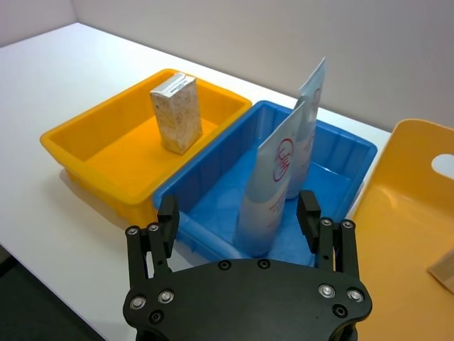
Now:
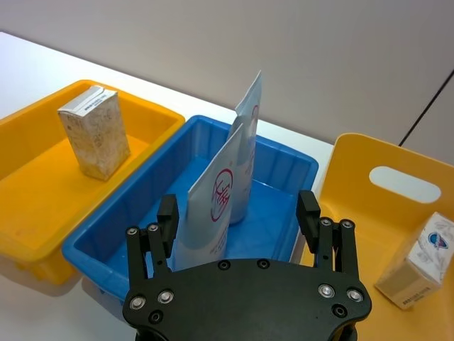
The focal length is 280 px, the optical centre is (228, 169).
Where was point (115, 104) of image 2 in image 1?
[194, 89]
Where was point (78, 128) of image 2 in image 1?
[164, 108]
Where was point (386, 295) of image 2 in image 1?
[439, 280]
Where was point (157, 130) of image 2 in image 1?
[227, 113]
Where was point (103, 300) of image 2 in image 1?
[177, 246]
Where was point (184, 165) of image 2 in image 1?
[248, 145]
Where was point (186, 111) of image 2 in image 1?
[253, 96]
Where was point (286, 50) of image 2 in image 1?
[354, 39]
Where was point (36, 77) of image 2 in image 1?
[128, 68]
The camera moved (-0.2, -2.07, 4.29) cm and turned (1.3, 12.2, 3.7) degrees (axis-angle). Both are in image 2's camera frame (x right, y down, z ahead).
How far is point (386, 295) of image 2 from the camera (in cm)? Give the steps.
In image 1: (439, 280)
Lens distortion: small
With the camera's turn undone = (439, 280) rotated by (-1.3, -12.2, -3.7) degrees = (364, 263)
Disparity in y = 263 - 295 = -32 px
Pixels from centre = 263 - 169 = 94 px
Depth = (focal length * move down - pixels from centre * move ahead) / disparity = (280 * (-2.07) - 94 * 4.29) / (-32) = (-579.6 - 403.26) / (-32) = -982.86 / (-32) = 30.7 cm
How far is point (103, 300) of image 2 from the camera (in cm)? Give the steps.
In image 1: (177, 246)
Lens distortion: small
With the camera's turn undone = (177, 246) rotated by (-1.3, -12.2, -3.7) degrees = (117, 263)
Disparity in y = 263 - 300 = -37 px
Pixels from centre = 263 - 169 = 94 px
Depth = (focal length * move down - pixels from centre * move ahead) / disparity = (280 * (-2.07) - 94 * 4.29) / (-37) = (-579.6 - 403.26) / (-37) = -982.86 / (-37) = 26.6 cm
